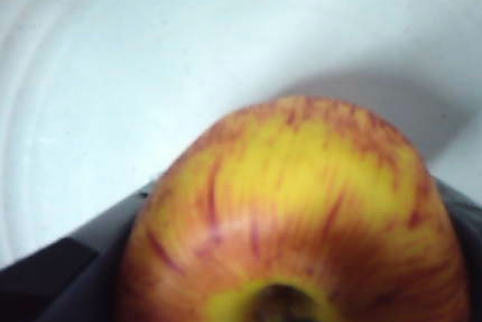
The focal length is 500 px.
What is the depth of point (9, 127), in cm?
14.3
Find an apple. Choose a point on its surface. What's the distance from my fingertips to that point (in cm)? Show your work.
Where the fingertips would meet: pixel (295, 191), depth ≈ 13.4 cm
Apple: pixel (300, 212), depth ≈ 8.0 cm
Ahead = object depth - fingertip depth = 8.0 - 13.4 = -5.4 cm
Right of the fingertips ≈ 0.1 cm
Down from the fingertips ≈ -0.7 cm
Straight-line distance = sqrt(ahead^2 + right^2 + down^2) = sqrt((-5.4)^2 + 0.1^2 + (-0.7)^2) = 5.4 cm
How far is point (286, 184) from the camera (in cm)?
8.2
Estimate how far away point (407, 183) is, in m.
0.09
